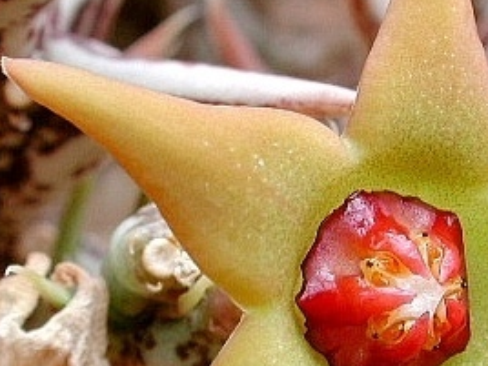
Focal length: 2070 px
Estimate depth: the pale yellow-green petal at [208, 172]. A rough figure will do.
8 cm.

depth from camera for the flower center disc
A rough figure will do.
8 cm.

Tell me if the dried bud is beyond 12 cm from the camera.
No.

